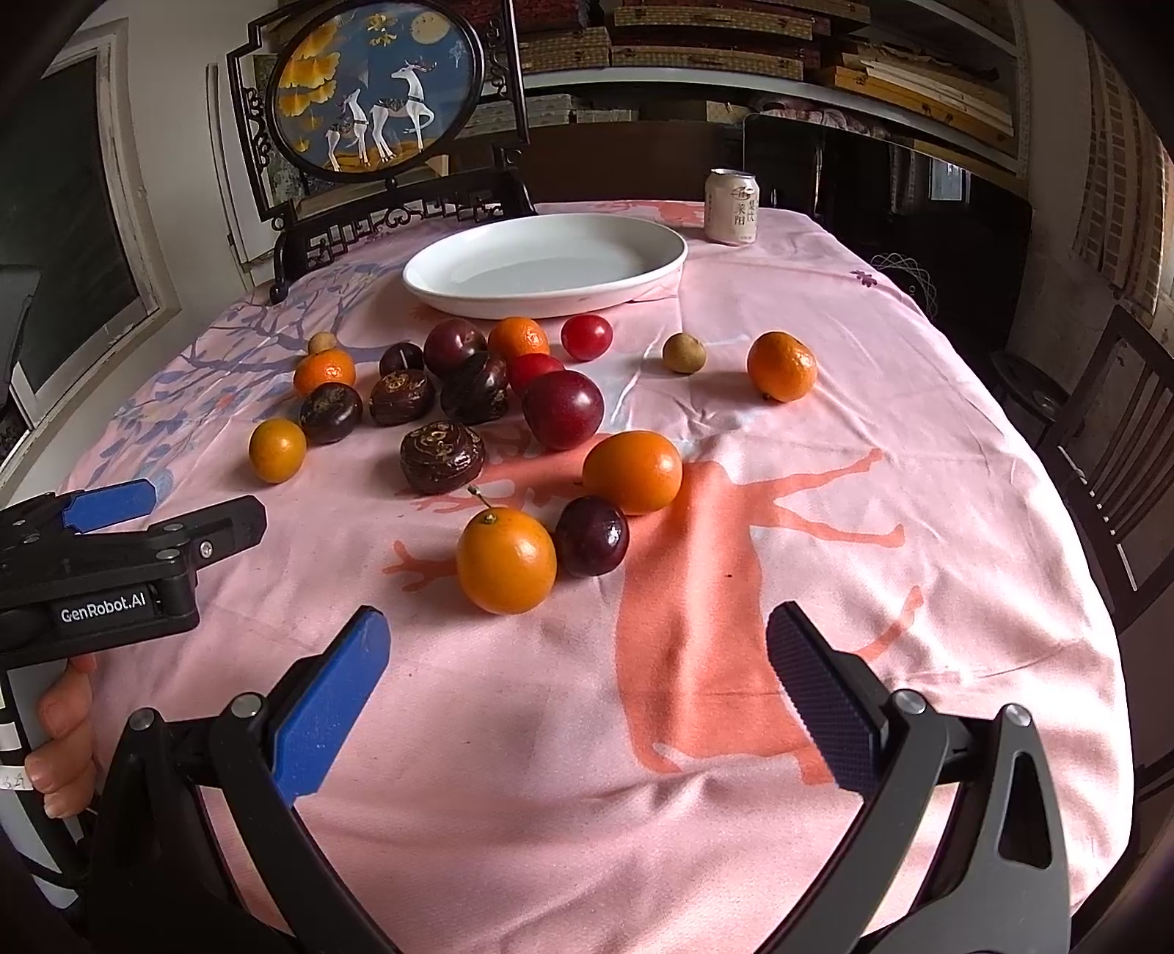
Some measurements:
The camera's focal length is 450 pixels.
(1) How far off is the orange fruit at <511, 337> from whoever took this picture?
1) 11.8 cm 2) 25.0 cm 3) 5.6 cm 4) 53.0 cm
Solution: 2
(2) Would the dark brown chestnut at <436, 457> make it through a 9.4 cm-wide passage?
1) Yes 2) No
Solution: 1
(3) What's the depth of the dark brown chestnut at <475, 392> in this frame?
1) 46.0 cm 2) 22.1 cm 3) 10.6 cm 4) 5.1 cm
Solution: 2
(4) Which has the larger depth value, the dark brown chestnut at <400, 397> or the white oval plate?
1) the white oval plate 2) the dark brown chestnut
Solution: 1
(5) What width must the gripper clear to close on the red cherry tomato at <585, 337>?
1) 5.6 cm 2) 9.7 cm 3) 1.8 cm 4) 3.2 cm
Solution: 4
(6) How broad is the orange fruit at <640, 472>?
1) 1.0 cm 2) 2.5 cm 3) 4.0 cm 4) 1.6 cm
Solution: 3
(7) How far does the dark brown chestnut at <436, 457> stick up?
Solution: 1.9 cm
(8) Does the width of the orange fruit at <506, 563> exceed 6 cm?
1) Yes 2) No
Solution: 2
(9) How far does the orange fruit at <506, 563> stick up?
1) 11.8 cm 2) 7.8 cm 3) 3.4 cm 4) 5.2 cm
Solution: 3
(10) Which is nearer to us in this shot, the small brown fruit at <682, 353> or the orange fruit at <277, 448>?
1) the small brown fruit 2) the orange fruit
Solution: 2
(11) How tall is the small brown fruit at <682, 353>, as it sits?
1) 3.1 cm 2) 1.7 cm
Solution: 2
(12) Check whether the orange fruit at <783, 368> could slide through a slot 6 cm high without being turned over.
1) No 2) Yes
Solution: 2
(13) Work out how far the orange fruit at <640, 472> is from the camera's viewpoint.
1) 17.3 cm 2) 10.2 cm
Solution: 1
